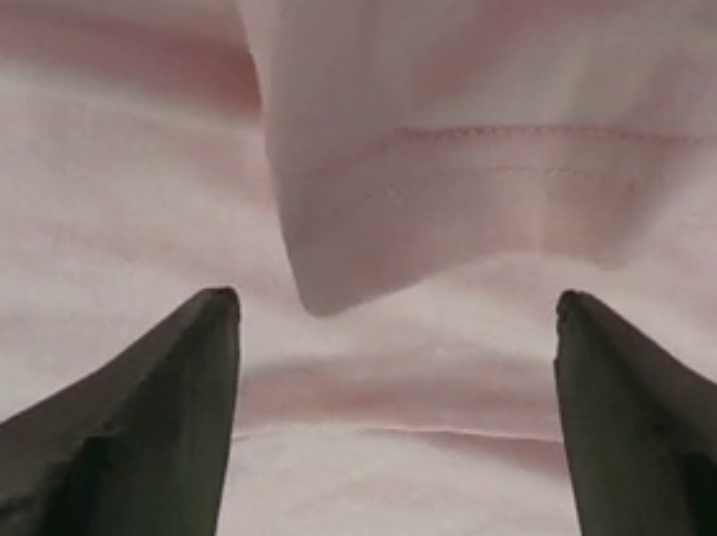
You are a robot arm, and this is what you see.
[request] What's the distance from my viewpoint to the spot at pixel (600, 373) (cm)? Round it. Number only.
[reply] 12
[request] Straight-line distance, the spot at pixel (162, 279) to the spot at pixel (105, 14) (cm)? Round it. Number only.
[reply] 6
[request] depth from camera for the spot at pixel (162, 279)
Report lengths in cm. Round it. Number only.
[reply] 19
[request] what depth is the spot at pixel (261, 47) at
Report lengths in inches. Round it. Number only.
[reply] 6
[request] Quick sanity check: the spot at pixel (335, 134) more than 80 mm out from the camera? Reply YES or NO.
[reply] YES
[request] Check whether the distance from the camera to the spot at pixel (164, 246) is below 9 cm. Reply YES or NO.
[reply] NO
